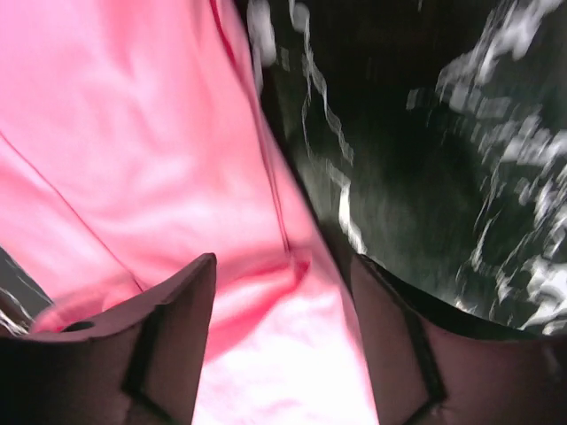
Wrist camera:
- camera depth of point (416, 231) (cm): 18.0
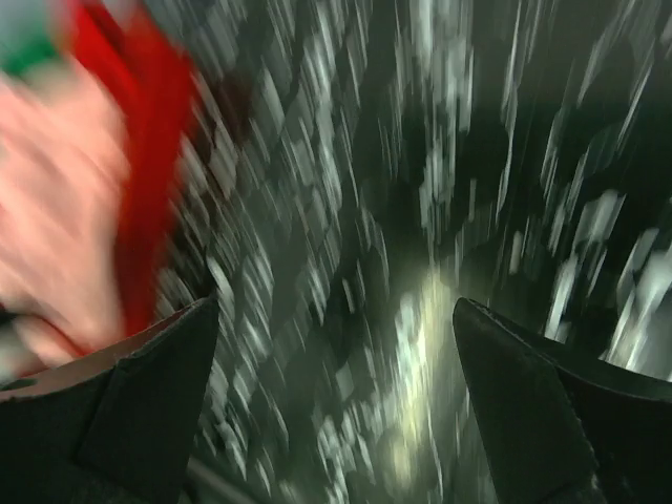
- camera depth of point (464, 167) (cm): 30.1
